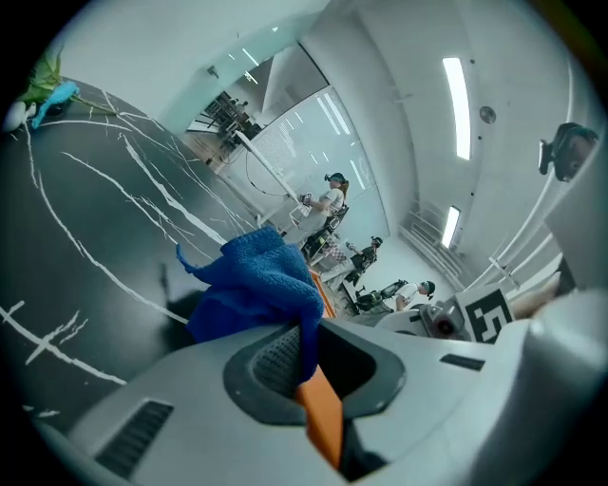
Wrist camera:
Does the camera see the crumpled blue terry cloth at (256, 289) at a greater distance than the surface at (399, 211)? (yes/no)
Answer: no
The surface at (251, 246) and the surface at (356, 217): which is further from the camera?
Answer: surface at (356, 217)
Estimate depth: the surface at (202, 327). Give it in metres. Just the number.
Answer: 0.10
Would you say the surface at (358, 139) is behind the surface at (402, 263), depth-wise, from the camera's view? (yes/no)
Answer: no
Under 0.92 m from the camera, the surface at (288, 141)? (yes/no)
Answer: no
